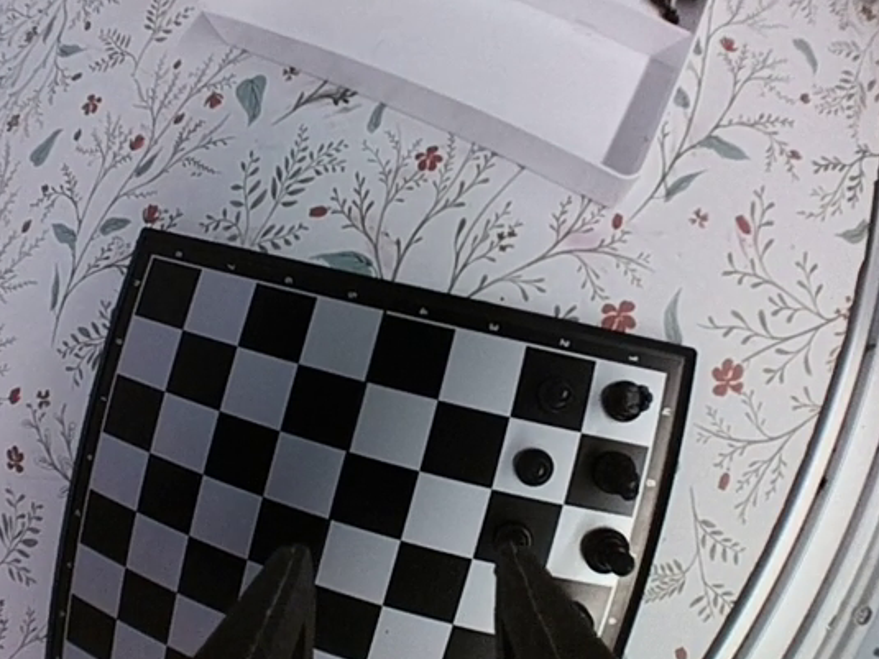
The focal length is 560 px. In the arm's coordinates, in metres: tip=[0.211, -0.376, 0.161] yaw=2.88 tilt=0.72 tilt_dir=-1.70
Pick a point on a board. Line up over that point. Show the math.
Board: at (281, 401)
Going straight down, the gripper lands at: (444, 495)
Gap right in the picture ≈ -0.072 m
Gap up in the picture ≈ 0.041 m
Picture right, in the arm's axes = (cos(yaw), sin(yaw)) = (cos(2.88), sin(2.88)) = (-0.966, 0.259)
Picture up, in the arm's axes = (-sin(yaw), cos(yaw)) = (-0.259, -0.966)
Move = gap right * picture right + gap up * picture up = -0.072 * (-0.966, 0.259) + 0.041 * (-0.259, -0.966) = (0.059, -0.058) m
Goal = tip + move = (0.211, -0.376) + (0.059, -0.058) = (0.270, -0.434) m
Length of the move = sqrt(0.059^2 + (-0.058)^2) = 0.083 m
Lined up before the move (within 0.02 m)? 0.083 >= 0.02, so no
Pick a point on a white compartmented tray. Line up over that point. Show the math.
White compartmented tray: at (518, 40)
Going straight down, the gripper lands at: (444, 495)
Gap right in the picture ≈ 0.049 m
Gap up in the picture ≈ 0.236 m
Picture right, in the arm's axes = (cos(yaw), sin(yaw)) = (cos(2.88), sin(2.88)) = (-0.966, 0.259)
Picture up, in the arm's axes = (-sin(yaw), cos(yaw)) = (-0.259, -0.966)
Move = gap right * picture right + gap up * picture up = 0.049 * (-0.966, 0.259) + 0.236 * (-0.259, -0.966) = (-0.108, -0.215) m
Goal = tip + move = (0.211, -0.376) + (-0.108, -0.215) = (0.103, -0.591) m
Length of the move = sqrt((-0.108)^2 + (-0.215)^2) = 0.241 m
Lined up before the move (within 0.02 m)? 0.241 >= 0.02, so no
